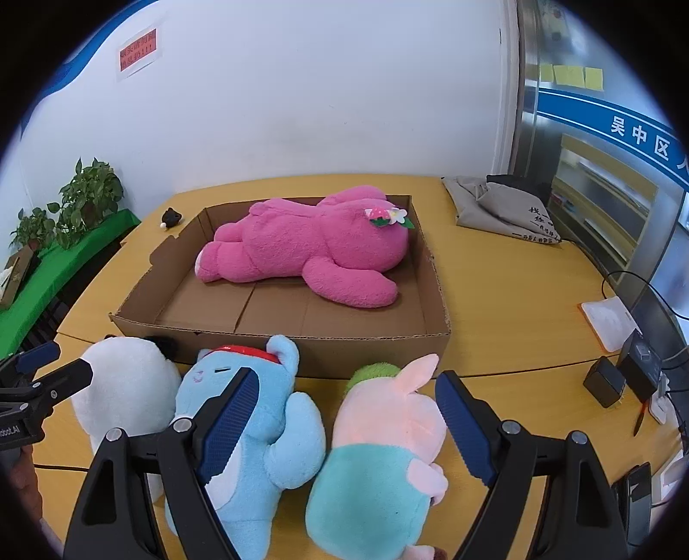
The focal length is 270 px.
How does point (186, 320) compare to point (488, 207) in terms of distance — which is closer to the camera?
point (186, 320)

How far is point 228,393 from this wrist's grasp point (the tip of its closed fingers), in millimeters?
61

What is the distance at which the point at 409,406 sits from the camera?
0.189 m

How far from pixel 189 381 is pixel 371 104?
2.941 feet

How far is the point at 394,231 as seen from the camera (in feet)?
1.185

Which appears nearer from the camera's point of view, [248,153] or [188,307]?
[188,307]

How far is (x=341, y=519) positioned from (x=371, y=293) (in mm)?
279

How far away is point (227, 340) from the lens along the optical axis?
257 millimetres

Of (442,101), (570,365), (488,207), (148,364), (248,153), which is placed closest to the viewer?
(148,364)

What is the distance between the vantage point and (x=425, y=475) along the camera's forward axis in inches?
5.81

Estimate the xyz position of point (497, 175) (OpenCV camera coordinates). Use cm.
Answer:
(50.2, -40.6, 71.4)

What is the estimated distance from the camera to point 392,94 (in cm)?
66.8

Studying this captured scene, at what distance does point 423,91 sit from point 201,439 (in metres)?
0.974

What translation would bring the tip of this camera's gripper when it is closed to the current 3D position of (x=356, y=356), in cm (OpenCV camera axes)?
(0.9, 2.2, 13.4)

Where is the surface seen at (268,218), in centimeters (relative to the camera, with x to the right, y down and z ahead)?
(-11.8, -12.1, 38.1)

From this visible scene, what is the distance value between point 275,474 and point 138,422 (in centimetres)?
15.5

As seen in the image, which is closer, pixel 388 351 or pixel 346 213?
pixel 388 351

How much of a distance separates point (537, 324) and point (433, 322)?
8.05 inches

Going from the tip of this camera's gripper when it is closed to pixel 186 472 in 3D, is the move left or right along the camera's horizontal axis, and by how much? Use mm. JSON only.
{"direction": "left", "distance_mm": 44}

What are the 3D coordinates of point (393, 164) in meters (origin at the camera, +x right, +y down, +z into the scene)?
(0.166, -0.472, 0.845)

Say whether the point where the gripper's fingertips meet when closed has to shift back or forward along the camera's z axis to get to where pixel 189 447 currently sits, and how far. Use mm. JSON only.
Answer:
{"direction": "back", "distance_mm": 67}

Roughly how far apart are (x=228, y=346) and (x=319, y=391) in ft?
0.388

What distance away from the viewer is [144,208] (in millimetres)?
958

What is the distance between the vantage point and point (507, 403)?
0.259 metres

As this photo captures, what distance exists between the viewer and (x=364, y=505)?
0.428ft

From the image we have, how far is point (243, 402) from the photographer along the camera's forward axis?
0.313ft

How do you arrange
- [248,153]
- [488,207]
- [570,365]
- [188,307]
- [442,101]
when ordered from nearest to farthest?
[570,365] < [188,307] < [488,207] < [442,101] < [248,153]
